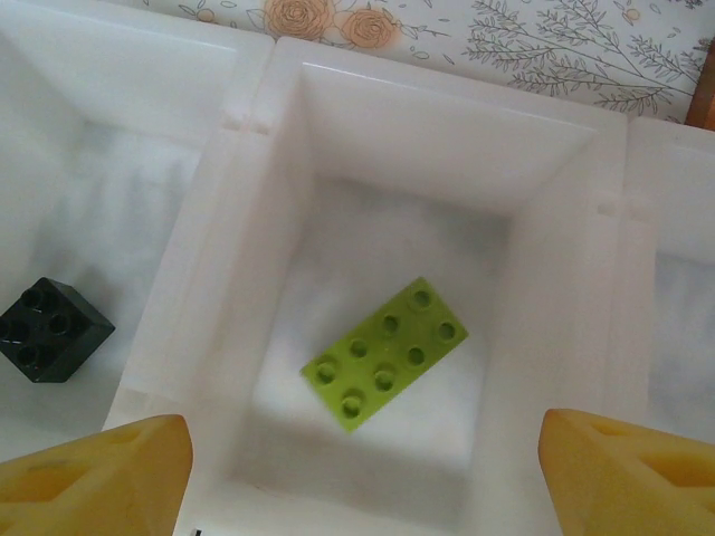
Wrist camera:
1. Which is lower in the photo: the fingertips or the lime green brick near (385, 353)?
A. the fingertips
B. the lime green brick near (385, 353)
A
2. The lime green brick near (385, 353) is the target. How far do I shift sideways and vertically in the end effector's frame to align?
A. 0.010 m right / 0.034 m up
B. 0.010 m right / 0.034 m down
B
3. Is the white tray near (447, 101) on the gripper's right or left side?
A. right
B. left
A
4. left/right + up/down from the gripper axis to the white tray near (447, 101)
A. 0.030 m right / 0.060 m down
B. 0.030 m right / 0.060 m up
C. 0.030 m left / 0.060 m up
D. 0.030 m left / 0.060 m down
B
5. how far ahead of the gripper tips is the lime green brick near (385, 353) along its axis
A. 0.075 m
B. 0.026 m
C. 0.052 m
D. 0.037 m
A
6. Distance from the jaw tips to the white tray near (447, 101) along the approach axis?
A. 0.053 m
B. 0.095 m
B
